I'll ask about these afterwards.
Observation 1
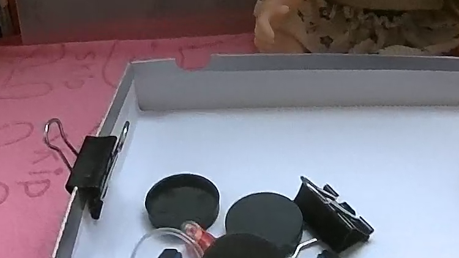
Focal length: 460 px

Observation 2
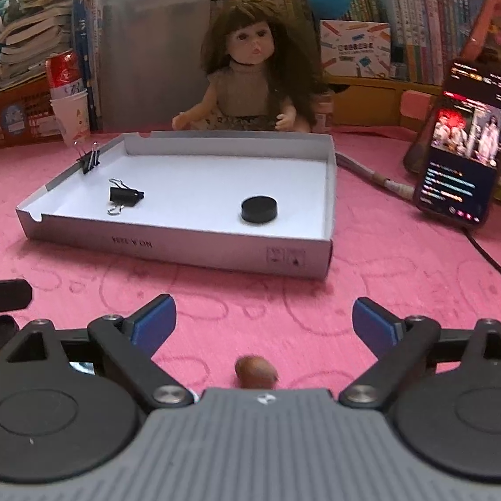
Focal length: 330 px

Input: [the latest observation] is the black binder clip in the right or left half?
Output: left
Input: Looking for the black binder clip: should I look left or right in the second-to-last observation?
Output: right
